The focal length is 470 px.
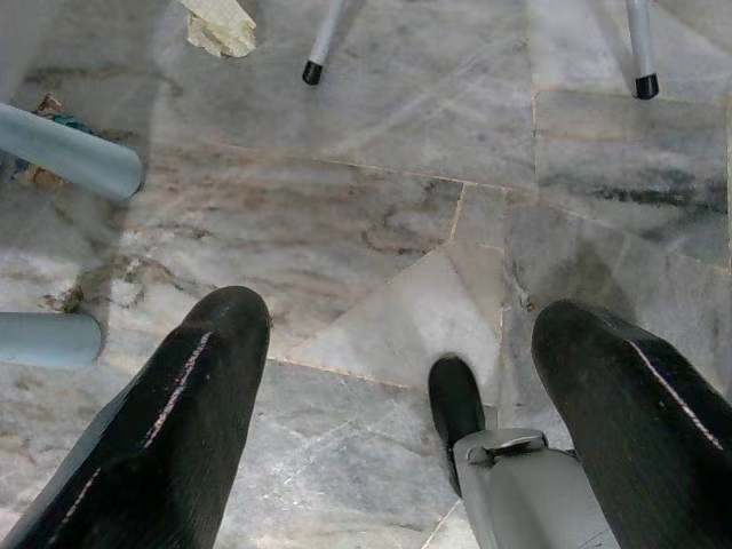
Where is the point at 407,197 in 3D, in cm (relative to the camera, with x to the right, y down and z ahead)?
(5.7, -11.5, 70.7)

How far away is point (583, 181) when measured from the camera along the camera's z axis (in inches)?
27.28

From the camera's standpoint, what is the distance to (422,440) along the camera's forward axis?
66.1 cm

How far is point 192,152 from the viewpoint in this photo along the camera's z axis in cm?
74.9

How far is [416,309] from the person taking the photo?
685 mm

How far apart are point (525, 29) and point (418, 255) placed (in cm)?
39.8

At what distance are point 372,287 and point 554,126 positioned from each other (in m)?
0.369

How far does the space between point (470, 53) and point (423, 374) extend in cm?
50.2

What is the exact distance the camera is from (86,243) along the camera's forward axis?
0.746m

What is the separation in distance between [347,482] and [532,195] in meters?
0.498

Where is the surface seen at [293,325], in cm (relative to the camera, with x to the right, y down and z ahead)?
(-11.4, 7.7, 69.8)

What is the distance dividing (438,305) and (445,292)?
0.074 feet

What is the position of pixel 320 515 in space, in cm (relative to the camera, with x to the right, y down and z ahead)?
(-7.0, 34.5, 66.4)

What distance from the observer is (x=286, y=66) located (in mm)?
750

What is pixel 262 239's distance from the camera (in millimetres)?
719

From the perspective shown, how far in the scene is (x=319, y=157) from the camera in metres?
0.727

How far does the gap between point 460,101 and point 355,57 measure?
0.182m

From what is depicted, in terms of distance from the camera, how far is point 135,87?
30.92 inches
